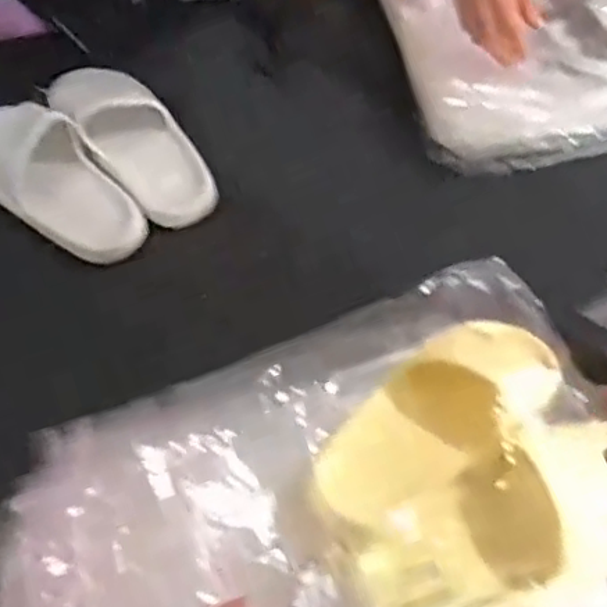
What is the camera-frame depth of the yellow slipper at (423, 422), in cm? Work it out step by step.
Opposite edges: (331, 514), (532, 334)
Physical span across the view ≈ 21.1 cm
Span in the image = √((532 − 331)² + (514 − 334)²) = 270 px
Focal length ≈ 780 px
Depth = focal length × physical span / span in the image = 780 × 21.1 / 270 = 61.0 cm
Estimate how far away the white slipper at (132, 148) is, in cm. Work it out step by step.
Opposite edges: (76, 69), (203, 220)
Physical span across the view ≈ 22.2 cm
Span in the image = √((203 − 76)² + (220 − 69)²) = 197 px
Depth = focal length × physical span / span in the image = 780 × 22.2 / 197 = 87.9 cm
